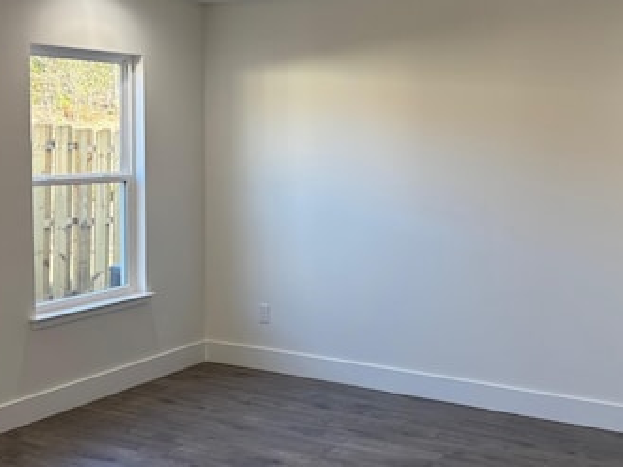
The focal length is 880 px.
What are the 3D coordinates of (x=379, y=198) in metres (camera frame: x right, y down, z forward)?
(0.41, -0.21, 5.28)

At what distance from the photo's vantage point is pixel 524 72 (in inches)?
186

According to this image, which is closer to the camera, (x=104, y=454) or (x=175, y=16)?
(x=104, y=454)

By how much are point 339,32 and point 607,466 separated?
2.83 m

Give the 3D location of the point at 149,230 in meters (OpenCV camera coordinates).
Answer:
(-1.00, -0.02, 5.52)

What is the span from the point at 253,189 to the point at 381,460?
85.0 inches

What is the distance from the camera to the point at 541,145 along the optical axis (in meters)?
4.72

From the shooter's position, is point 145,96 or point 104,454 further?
point 145,96

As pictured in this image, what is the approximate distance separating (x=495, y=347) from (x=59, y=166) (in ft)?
8.71

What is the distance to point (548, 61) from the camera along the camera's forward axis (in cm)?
465

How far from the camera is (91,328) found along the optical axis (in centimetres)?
514

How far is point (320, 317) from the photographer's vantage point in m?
5.57

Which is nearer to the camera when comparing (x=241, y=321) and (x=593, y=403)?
(x=593, y=403)

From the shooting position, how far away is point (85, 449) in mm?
4422

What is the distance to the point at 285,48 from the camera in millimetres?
5508

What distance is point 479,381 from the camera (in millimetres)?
5046

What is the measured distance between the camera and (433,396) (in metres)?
5.19

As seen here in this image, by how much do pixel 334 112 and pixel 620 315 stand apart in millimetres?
2040

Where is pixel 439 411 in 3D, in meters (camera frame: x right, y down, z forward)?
(0.72, 1.00, 4.99)

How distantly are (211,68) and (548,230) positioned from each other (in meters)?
2.46

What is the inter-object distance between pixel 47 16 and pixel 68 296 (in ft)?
5.18
